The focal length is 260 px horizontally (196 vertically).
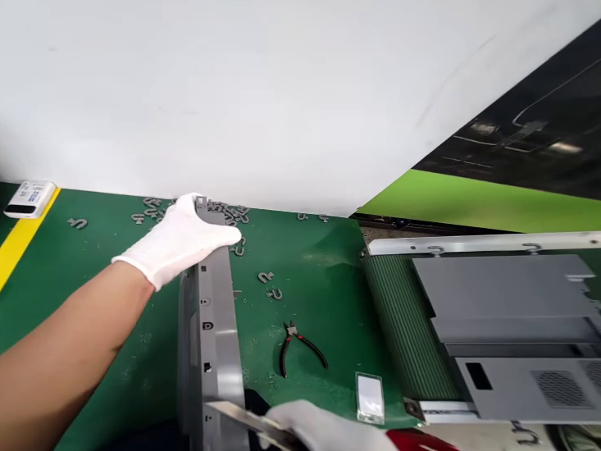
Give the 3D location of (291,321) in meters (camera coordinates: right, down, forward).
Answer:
(-0.023, 0.313, 0.627)

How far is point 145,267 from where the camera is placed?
0.20 meters

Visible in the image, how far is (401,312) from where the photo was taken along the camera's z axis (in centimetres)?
65.0

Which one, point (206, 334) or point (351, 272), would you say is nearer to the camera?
point (206, 334)

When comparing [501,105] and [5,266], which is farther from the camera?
[501,105]

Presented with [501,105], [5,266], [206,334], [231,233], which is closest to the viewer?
[206,334]

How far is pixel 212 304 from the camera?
227mm

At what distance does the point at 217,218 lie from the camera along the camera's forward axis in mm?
296

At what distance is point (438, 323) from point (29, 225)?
981 millimetres

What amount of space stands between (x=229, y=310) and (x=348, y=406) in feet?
1.80

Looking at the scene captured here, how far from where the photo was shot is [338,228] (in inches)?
35.92

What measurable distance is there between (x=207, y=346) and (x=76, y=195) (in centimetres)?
74.0

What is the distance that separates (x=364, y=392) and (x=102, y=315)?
0.65 m

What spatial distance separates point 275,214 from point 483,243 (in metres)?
0.55

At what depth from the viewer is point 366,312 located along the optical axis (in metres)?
0.74

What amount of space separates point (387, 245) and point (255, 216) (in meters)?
0.39

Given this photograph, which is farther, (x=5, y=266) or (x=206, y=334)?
(x=5, y=266)

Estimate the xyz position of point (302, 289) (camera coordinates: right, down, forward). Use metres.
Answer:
(0.002, 0.229, 0.697)

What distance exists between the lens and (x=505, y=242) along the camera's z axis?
74.7cm

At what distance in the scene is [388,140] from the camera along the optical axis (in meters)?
0.66

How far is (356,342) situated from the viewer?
65.6 centimetres

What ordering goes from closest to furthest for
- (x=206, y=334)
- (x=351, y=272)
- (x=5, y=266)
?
(x=206, y=334) → (x=5, y=266) → (x=351, y=272)

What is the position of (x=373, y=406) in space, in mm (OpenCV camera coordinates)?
(159, 531, 571)
